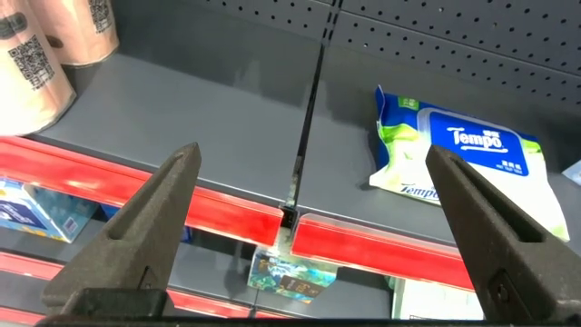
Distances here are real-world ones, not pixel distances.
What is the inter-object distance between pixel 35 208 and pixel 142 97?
0.360 meters

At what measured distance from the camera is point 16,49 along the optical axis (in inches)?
8.46

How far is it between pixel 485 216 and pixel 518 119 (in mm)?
444

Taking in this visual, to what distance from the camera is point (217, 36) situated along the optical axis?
40.0 centimetres

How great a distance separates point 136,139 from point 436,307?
2.022 ft

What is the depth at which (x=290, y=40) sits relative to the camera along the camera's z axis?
1.411 ft

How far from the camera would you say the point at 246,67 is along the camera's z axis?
374 millimetres

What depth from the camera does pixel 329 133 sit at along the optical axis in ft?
1.105

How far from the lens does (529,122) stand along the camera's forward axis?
42.3 cm

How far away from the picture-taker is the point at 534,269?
66 mm

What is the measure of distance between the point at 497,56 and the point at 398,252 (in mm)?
340

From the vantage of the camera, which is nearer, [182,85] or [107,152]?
[107,152]

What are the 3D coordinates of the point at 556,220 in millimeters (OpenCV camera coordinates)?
(253, 55, 276)

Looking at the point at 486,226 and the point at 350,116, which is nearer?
the point at 486,226

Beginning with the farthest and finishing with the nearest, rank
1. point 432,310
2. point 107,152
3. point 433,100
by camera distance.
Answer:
point 432,310, point 433,100, point 107,152

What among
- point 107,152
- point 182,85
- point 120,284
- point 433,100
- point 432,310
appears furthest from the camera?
point 432,310

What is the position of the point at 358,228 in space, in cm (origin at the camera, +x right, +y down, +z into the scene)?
(6.4, 6.0, 27.0)

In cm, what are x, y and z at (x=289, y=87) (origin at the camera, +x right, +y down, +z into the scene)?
(0.1, -9.3, 36.8)

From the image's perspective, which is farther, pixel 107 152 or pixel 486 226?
pixel 107 152

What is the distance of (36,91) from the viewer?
0.240 metres

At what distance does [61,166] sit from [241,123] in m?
0.169

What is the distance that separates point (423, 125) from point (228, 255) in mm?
490

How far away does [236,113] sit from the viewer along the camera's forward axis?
32.5cm
